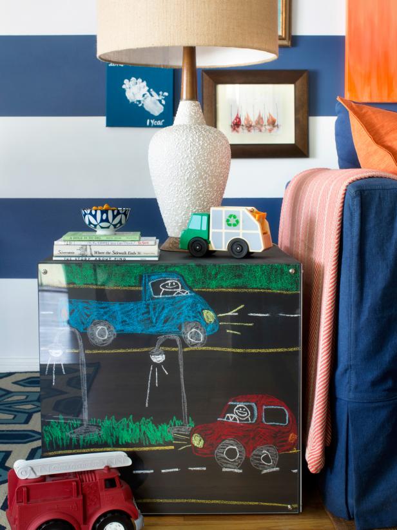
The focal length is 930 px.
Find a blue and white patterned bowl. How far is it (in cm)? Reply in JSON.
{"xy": [106, 219], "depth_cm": 208.2}
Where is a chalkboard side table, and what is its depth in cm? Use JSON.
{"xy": [179, 375], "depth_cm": 195.3}
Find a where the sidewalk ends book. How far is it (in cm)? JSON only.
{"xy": [107, 249], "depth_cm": 196.0}
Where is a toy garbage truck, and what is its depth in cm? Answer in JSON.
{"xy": [227, 231], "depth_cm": 200.9}
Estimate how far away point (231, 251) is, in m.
2.00
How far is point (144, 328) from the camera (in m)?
1.94
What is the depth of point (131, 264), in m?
1.93
